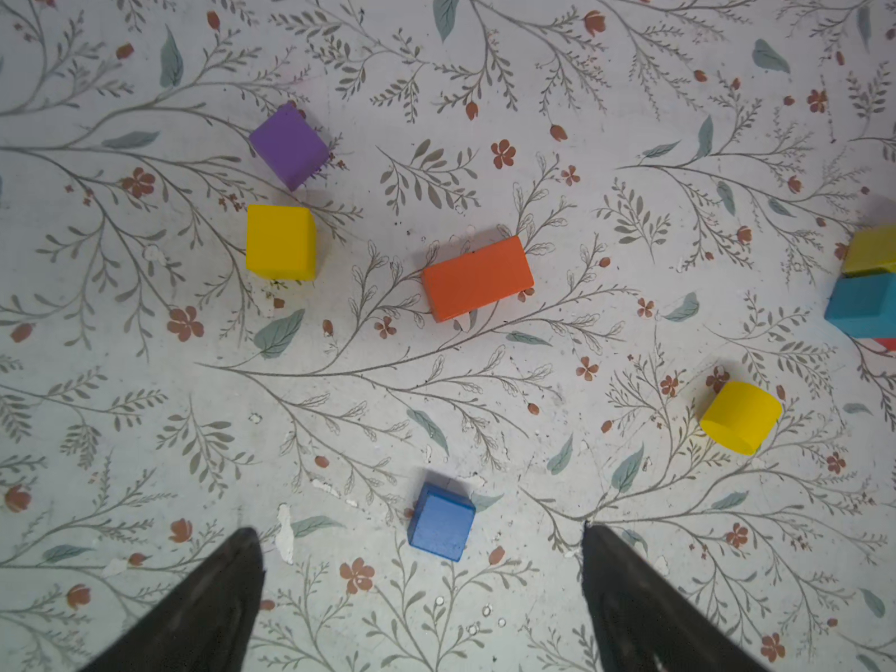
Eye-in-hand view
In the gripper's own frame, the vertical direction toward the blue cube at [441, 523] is down.
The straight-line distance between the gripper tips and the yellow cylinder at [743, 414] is 22.8cm.
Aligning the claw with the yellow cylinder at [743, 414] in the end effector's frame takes 19.0cm to the right and 5.2cm down.
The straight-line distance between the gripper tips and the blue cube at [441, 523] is 12.3cm.
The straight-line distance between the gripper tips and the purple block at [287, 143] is 19.7cm.
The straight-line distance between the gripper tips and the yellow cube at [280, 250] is 14.7cm.
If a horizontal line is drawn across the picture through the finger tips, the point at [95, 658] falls below it.
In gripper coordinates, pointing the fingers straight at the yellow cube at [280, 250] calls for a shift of 7.0cm to the left and 3.8cm up.
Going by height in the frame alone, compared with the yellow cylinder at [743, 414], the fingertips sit lower.
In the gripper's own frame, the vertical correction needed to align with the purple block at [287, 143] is 8.2cm up.
